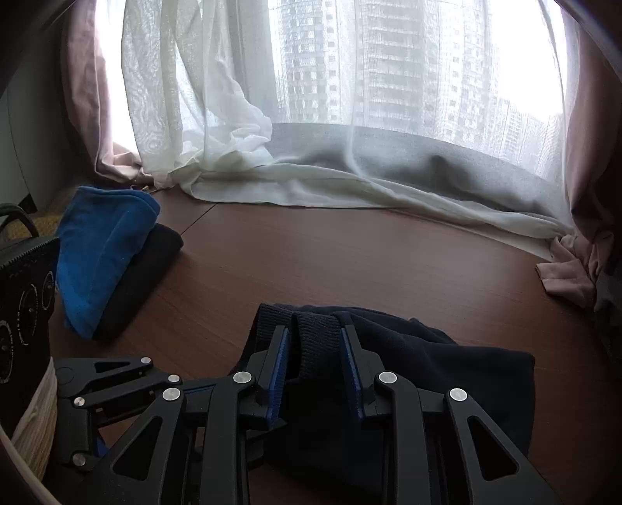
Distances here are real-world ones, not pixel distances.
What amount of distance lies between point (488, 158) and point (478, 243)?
6.78 inches

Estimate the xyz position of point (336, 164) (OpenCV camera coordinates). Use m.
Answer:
(0.043, -0.198, 0.436)

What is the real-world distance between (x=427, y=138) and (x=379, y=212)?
0.176 metres

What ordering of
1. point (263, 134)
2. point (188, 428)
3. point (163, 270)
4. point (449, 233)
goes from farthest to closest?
point (263, 134)
point (449, 233)
point (163, 270)
point (188, 428)

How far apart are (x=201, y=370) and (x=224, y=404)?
17.9 cm

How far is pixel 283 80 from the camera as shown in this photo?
0.360 m

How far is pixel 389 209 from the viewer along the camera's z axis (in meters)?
0.383

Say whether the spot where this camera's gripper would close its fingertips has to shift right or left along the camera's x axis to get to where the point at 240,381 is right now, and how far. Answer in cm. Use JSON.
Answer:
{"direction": "left", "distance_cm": 2.7}

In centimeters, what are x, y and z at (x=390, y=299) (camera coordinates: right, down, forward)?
(8.6, 3.8, 25.7)

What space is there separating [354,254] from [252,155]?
31.3 centimetres

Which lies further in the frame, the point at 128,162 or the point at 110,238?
the point at 128,162

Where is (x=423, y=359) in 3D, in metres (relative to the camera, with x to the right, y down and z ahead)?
(0.073, 0.063, 0.139)

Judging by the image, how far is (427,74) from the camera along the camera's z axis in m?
0.262

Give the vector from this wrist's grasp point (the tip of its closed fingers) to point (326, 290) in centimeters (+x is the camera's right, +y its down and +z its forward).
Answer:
(1.3, -0.8, 14.2)

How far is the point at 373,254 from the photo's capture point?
0.310 meters

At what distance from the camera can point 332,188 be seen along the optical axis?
0.418 m

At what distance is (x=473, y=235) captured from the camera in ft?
1.087

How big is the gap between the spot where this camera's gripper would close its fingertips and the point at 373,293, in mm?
151

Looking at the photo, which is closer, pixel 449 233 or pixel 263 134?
pixel 449 233

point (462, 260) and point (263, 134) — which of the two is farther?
point (263, 134)

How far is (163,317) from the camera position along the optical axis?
0.251 meters

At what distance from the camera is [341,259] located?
30.6cm

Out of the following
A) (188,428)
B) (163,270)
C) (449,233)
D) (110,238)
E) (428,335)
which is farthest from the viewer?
(449,233)

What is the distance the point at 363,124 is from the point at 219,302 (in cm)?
38.4

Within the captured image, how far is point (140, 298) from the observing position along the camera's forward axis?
255 millimetres

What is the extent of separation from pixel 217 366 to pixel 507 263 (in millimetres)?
417

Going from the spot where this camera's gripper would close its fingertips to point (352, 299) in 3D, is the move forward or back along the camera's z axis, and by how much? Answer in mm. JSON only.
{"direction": "forward", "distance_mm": 132}
